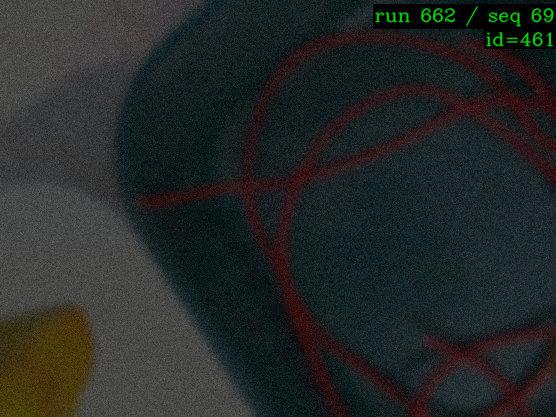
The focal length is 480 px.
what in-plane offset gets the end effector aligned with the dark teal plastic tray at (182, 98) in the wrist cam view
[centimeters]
left: 5.3 / up: 1.0
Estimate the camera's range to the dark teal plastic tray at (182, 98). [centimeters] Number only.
18.4
